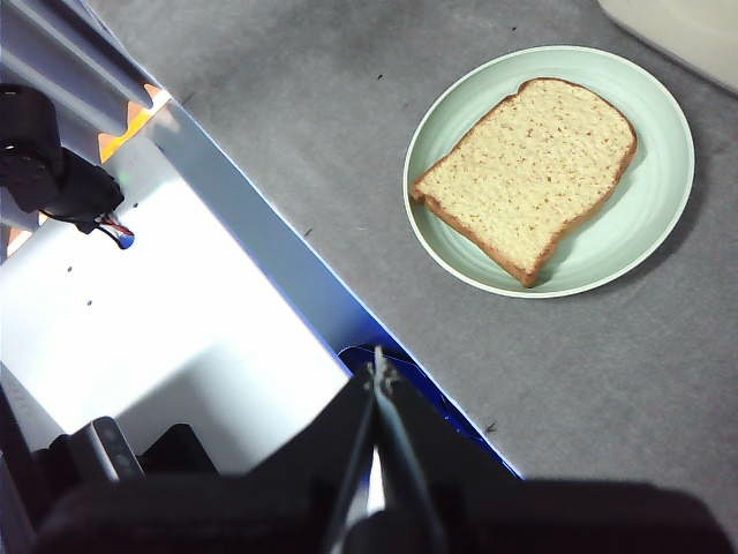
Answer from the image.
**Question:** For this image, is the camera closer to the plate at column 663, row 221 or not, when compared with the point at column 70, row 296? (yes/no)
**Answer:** Yes.

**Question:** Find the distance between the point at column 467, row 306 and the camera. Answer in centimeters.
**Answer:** ~38.7 cm.

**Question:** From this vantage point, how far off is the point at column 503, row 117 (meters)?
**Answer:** ~0.406 m.

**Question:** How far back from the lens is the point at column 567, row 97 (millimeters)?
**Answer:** ~392 mm.

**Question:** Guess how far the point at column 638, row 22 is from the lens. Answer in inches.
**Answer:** ~14.7 in.

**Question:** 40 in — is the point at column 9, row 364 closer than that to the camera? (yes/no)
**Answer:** Yes.

